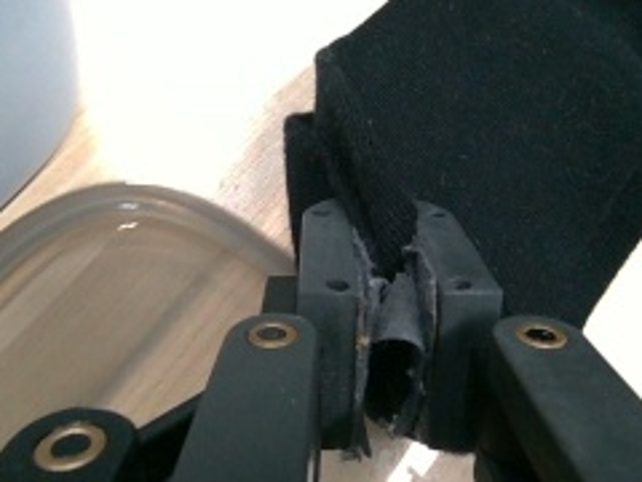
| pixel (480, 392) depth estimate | 8cm. |
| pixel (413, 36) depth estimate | 15cm. |
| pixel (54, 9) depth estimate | 10cm. |
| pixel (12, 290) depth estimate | 12cm. |
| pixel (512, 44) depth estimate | 15cm. |
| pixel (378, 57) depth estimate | 14cm. |
